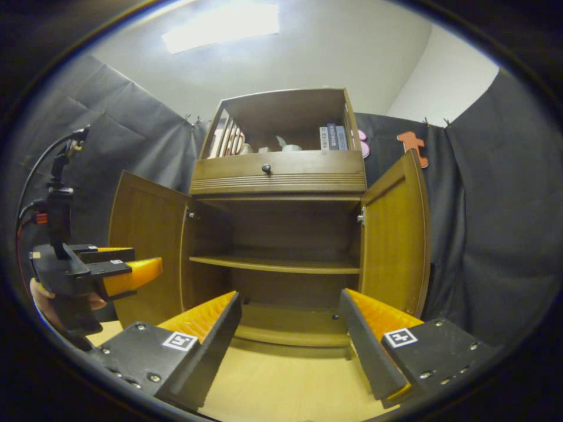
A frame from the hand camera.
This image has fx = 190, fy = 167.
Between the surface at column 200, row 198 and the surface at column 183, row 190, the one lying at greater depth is the surface at column 183, row 190.
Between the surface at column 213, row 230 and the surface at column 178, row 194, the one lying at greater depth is the surface at column 213, row 230.
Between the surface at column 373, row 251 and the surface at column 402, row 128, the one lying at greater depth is the surface at column 402, row 128.
